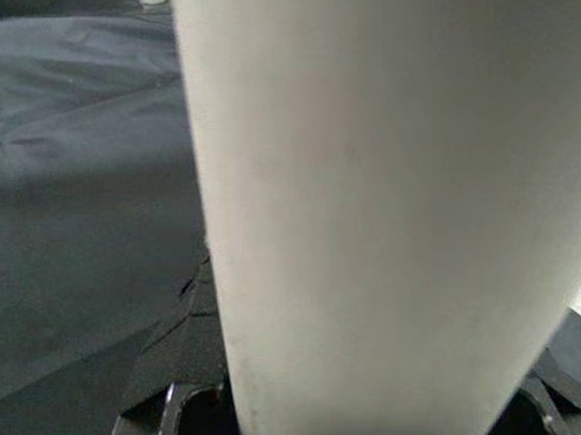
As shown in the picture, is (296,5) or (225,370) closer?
(296,5)

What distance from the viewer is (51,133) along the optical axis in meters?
0.25

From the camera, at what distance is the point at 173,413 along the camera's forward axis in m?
0.06

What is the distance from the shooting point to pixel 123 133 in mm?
251

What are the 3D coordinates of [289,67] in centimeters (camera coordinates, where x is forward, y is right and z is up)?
(4.0, 0.0, 1.3)

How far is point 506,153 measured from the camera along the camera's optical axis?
1.55 inches

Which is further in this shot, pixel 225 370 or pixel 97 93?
pixel 97 93

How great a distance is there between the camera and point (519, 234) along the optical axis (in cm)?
4.4

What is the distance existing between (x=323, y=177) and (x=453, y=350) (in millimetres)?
26

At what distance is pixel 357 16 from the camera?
0.04 m

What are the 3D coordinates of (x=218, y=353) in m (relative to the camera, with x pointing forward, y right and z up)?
(0.064, -0.010, -0.018)

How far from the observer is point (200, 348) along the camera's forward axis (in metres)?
0.07

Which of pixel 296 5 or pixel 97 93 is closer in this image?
pixel 296 5

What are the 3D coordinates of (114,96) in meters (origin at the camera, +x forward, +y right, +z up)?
(0.276, -0.105, 0.073)

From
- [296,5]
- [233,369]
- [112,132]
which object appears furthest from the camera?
[112,132]

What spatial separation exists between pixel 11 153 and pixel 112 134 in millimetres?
50

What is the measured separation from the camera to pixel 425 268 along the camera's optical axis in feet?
0.15

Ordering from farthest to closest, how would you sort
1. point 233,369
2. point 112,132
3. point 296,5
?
point 112,132 → point 233,369 → point 296,5

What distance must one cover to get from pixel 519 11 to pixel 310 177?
2.2 centimetres

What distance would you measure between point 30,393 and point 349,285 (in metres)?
0.14

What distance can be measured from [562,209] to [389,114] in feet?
0.06

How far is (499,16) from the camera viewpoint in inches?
1.33

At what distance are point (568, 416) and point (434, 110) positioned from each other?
4.9cm
